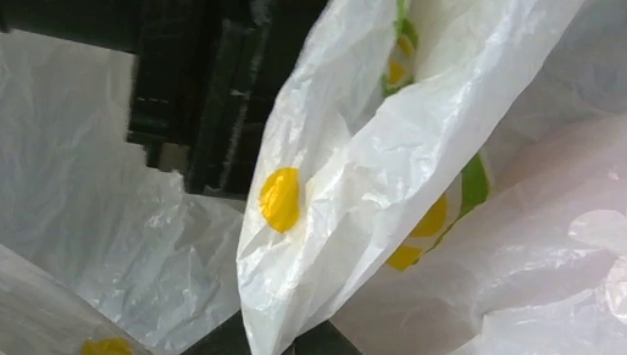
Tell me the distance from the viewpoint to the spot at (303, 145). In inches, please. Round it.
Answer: About 4 in
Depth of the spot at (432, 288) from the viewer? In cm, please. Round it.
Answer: About 16 cm
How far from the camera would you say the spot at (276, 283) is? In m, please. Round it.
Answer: About 0.09 m
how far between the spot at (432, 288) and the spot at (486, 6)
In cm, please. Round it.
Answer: About 9 cm
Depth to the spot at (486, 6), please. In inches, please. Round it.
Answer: About 5 in
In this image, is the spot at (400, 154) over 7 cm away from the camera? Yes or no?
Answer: Yes
